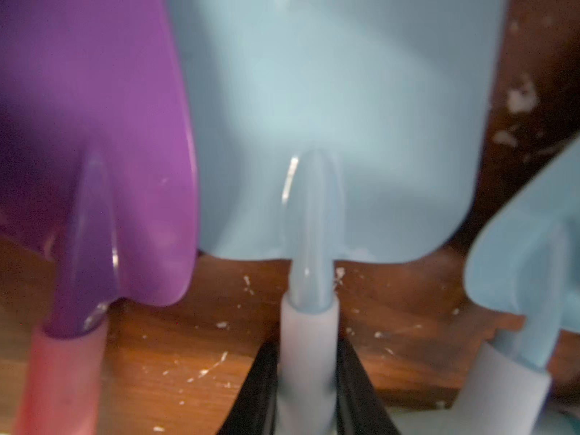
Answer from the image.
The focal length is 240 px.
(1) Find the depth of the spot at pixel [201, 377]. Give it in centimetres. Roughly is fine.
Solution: 10 centimetres
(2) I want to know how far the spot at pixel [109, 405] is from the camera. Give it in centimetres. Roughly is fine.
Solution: 11 centimetres
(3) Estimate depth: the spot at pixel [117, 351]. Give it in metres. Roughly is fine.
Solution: 0.10 metres
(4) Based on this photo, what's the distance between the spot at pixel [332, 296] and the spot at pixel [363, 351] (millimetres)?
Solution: 36 millimetres
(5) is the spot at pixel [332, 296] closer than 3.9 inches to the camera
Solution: yes
